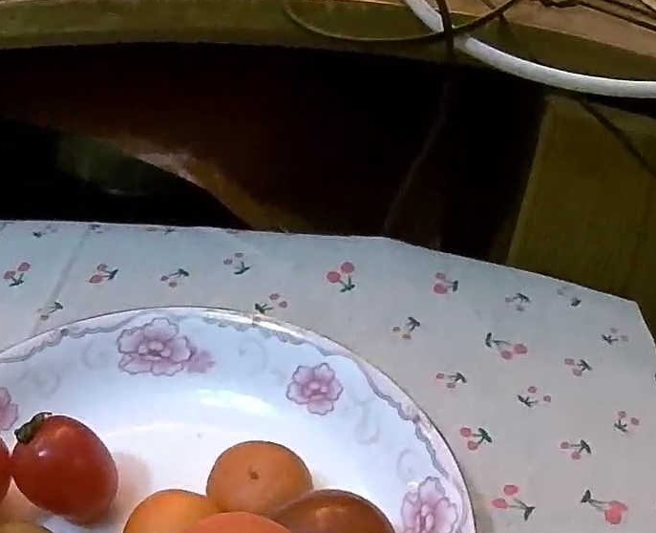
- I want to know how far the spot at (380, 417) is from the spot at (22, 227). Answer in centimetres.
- 23.0cm.
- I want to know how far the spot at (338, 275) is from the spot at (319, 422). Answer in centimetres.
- 9.6cm.
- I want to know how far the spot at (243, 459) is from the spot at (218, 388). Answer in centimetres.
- 4.9cm.
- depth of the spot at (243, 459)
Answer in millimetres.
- 196mm.
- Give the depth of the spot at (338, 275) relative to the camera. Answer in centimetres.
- 31.2cm.
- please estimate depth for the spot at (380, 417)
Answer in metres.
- 0.218m.
